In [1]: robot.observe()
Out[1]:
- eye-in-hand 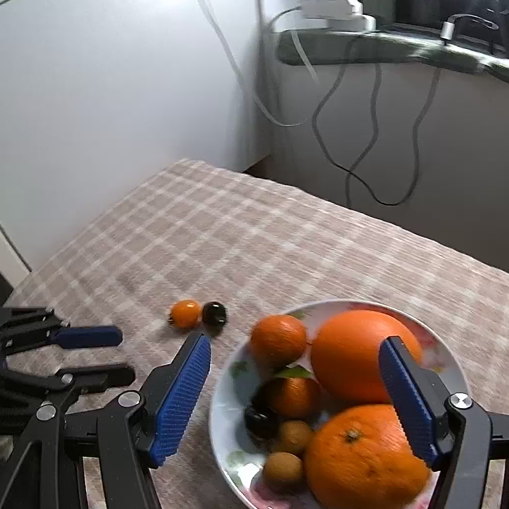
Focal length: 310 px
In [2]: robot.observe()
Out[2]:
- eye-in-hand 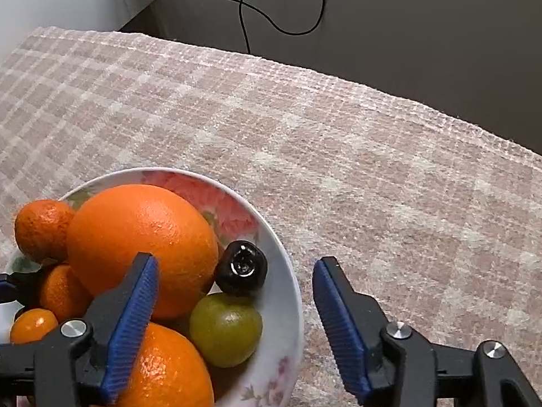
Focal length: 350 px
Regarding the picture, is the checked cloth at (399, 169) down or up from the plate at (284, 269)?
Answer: up
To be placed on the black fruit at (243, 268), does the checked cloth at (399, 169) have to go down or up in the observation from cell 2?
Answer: down
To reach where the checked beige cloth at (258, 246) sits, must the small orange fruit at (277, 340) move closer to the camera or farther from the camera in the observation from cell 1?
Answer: farther
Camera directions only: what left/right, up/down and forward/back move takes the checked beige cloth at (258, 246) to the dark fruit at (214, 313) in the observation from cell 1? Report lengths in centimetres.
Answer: left 3.0, down 6.2, back 8.2
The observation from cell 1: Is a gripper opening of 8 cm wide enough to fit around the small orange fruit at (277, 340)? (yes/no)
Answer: yes
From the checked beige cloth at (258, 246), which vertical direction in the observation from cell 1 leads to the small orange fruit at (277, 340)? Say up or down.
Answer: down
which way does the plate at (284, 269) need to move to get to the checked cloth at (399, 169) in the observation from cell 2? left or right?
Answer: right
